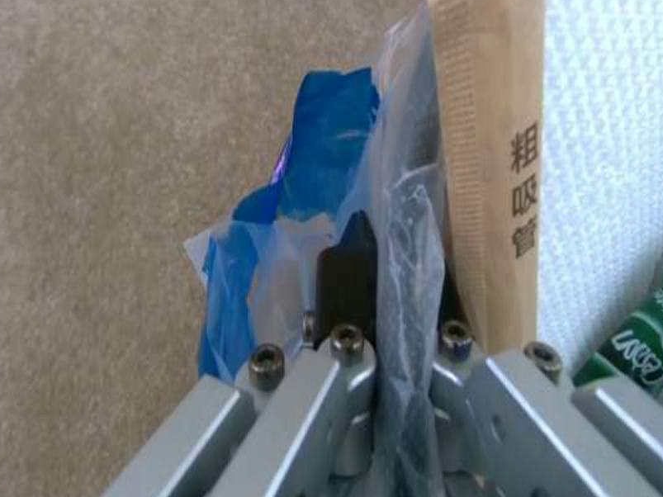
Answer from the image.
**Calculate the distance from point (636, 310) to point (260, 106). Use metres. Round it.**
0.36m

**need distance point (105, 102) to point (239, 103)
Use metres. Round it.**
0.13m

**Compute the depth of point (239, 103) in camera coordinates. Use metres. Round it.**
0.42m

